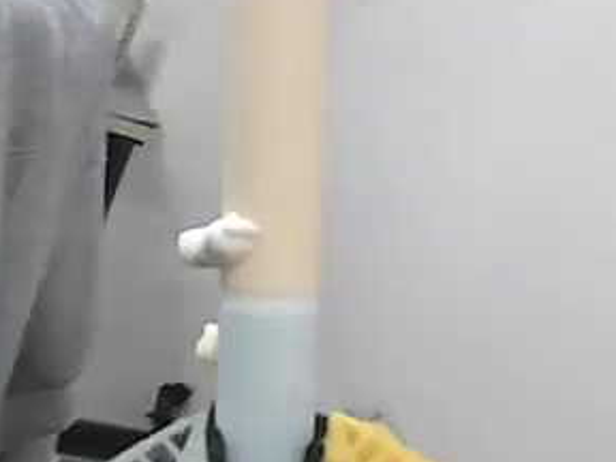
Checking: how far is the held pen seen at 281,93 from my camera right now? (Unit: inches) Approximately 5.4 inches
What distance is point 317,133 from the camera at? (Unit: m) Approximately 0.141 metres
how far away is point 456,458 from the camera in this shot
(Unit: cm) Approximately 99.4 centimetres
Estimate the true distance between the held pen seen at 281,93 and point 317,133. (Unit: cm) Approximately 0.8 centimetres
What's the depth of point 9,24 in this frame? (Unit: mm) Approximately 436 millimetres
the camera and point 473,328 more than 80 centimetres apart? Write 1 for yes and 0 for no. 1
